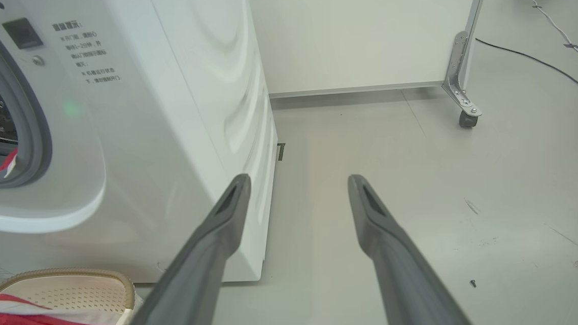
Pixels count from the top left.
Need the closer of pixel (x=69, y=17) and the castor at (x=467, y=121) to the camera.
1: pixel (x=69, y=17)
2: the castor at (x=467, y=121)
1
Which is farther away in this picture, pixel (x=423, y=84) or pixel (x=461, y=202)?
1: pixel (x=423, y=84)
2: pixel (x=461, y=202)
1
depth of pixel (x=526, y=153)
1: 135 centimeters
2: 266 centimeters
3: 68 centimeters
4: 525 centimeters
3
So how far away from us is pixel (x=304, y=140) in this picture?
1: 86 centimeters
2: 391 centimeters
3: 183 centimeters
1
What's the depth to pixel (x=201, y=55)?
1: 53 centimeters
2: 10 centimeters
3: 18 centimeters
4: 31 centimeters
4
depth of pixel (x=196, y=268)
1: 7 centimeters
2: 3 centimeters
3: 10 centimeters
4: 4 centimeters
1
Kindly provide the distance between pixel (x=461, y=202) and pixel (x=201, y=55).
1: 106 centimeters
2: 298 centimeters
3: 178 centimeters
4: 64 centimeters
4
